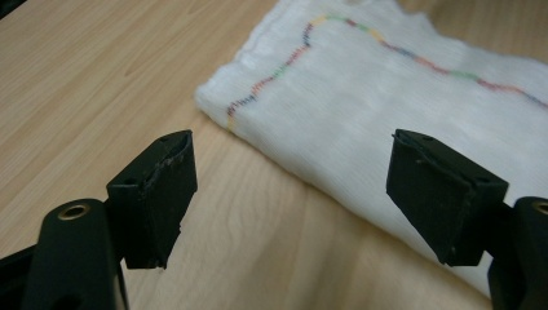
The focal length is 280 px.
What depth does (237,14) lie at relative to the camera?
22.5 centimetres

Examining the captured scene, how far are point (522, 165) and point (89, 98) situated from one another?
10.64 inches

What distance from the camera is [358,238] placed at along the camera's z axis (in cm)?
13.4

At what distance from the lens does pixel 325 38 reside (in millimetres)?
199

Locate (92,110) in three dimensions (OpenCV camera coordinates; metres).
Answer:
(-0.129, -0.032, 0.197)

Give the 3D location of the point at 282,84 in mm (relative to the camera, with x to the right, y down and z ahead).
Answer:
(5, -46, 181)

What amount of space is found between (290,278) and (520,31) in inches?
8.25

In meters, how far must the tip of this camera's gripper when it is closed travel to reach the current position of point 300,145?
0.05

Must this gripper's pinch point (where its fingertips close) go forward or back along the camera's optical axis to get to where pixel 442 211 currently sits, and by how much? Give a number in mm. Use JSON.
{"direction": "back", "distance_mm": 42}

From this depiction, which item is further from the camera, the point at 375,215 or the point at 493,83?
the point at 493,83

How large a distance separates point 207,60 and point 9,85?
16.3cm

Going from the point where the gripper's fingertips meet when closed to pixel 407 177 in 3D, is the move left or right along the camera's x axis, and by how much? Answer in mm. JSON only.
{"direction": "right", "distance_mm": 29}

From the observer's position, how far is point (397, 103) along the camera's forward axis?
16.5 centimetres

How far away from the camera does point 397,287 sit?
122 millimetres

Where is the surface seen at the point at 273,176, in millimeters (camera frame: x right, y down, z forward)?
(0, 12, 155)

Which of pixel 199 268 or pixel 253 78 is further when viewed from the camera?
pixel 253 78

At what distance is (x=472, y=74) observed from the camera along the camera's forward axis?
0.553 feet

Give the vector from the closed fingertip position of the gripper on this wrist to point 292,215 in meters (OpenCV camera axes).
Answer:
(0.000, 0.029, 0.032)

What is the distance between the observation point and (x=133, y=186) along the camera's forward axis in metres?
0.07

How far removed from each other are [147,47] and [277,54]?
0.11 metres

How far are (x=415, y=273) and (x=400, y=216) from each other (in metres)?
0.03

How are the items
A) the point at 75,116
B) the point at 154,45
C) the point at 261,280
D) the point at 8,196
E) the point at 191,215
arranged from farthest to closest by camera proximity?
the point at 154,45 > the point at 75,116 > the point at 8,196 > the point at 191,215 > the point at 261,280

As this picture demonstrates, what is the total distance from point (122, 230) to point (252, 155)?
0.316ft

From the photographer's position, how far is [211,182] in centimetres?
15.8

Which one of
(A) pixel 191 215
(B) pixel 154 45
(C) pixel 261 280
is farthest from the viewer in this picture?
(B) pixel 154 45

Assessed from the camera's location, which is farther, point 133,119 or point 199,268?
point 133,119

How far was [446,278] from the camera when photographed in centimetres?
12.1
